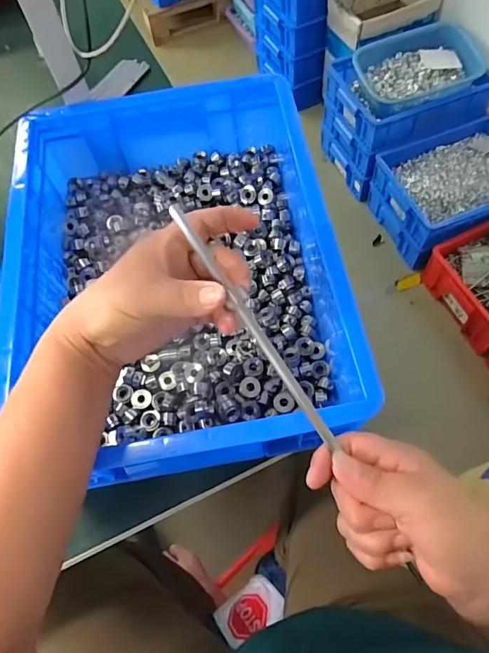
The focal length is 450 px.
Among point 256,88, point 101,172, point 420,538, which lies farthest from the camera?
point 101,172

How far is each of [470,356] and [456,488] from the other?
43.71 inches

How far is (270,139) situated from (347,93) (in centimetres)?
96.6

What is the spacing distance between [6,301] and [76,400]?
0.523 feet

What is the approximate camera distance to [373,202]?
149.1 cm

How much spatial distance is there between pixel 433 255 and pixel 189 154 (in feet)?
3.06

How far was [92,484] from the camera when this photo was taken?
1.136 feet

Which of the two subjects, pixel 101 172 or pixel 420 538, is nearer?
pixel 420 538

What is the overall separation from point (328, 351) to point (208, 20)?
2221 mm

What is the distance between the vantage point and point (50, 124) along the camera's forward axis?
52.3cm

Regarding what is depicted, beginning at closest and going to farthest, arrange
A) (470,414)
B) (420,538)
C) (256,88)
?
(420,538), (256,88), (470,414)

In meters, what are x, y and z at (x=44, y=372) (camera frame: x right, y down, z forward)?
(-0.131, 0.030, 0.299)

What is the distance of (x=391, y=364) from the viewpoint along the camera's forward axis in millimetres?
1378

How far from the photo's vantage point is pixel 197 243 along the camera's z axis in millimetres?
309

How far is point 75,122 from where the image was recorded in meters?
0.53

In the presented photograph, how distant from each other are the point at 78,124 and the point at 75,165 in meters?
0.06

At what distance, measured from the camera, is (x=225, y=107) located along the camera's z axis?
0.53 meters

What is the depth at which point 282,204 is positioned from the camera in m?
0.54

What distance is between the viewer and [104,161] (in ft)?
1.91

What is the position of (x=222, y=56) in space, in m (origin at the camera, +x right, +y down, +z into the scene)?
(-0.107, -1.349, 2.275)

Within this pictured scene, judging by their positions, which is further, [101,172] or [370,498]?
[101,172]

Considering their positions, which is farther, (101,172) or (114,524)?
(101,172)

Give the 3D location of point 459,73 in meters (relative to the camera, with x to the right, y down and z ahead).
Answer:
(0.676, -0.792, 1.415)
